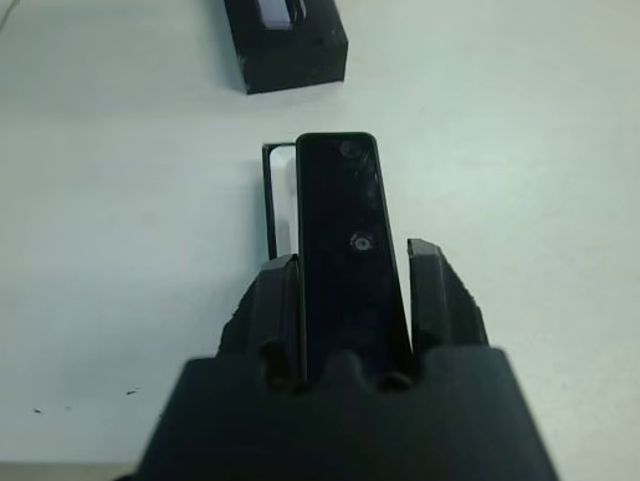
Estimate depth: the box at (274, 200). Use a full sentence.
The depth of the box at (274, 200) is 16.1 centimeters.
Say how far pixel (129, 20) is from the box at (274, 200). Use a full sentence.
From pixel (129, 20) to the box at (274, 200) it is 14.6 centimeters.
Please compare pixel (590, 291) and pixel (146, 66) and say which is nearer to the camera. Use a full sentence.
Comparing pixel (590, 291) and pixel (146, 66), the smaller distance from the camera belongs to pixel (590, 291).
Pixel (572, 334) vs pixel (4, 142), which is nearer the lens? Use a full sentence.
When pixel (572, 334) and pixel (4, 142) are compared by distance to the camera, the closer is pixel (572, 334).
